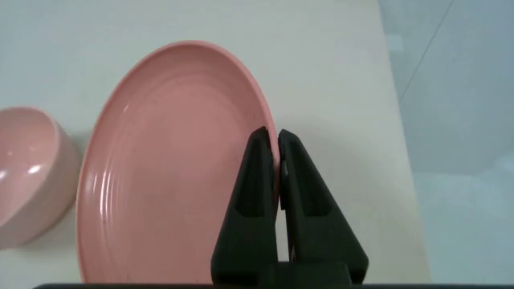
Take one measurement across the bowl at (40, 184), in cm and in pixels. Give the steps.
Real size ≈ 12.0 cm
Endpoints: (40, 111), (40, 234)
Apparent size = 234 - 111 = 123 px
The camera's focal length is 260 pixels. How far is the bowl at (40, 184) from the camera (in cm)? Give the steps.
Depth = focal length × real size / apparent size = 260 × 12.0 / 123 = 25.4 cm
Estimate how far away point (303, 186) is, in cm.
9.1
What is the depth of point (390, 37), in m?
0.537
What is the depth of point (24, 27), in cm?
50.7
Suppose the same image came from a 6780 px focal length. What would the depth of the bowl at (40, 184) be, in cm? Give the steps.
Depth = focal length × real size / apparent size = 6780 × 12.0 / 123 = 661.5 cm
